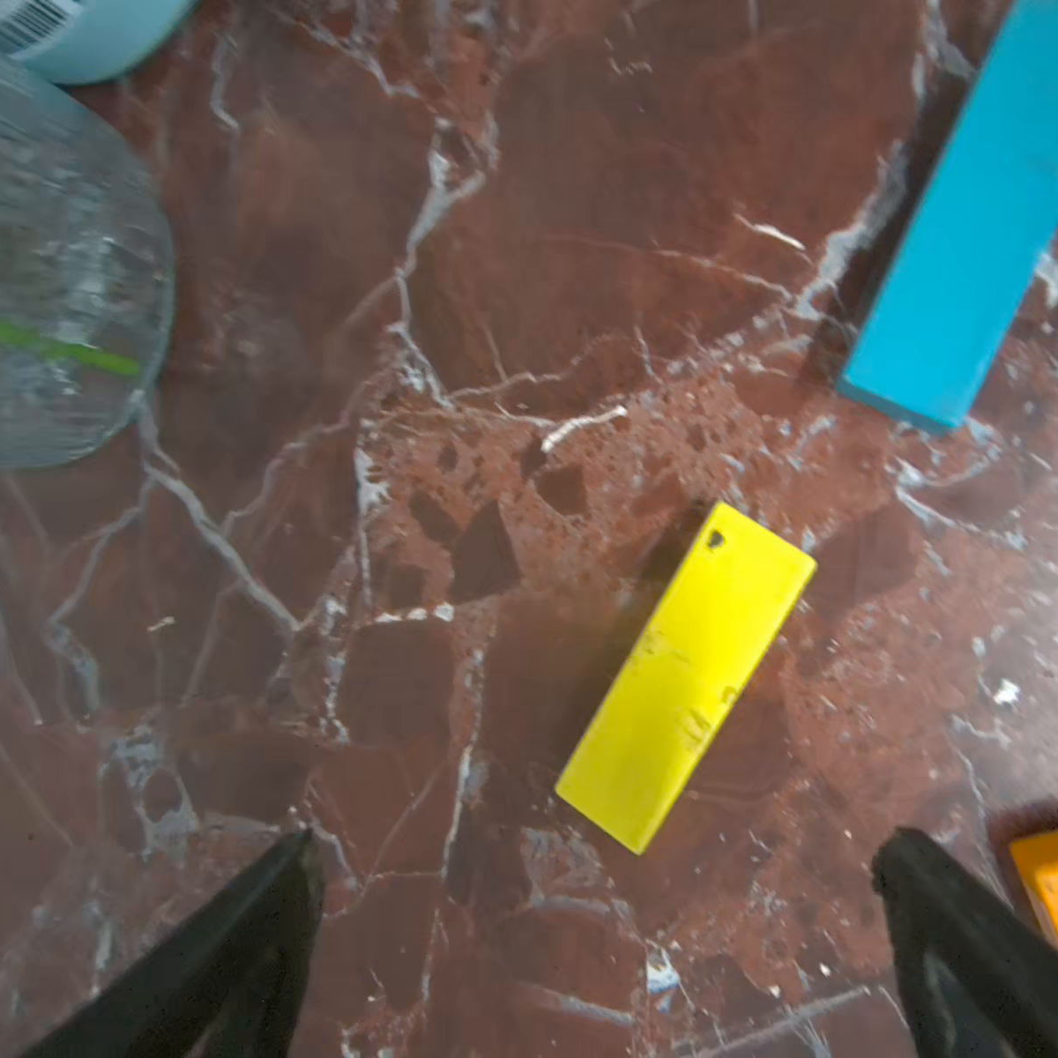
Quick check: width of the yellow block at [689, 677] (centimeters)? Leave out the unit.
2.9

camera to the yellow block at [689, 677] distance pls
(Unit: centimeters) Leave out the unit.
15.8

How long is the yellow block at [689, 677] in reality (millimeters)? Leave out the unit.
89

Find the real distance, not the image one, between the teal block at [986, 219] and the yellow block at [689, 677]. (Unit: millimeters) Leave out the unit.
125

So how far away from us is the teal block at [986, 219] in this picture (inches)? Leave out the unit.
5.4

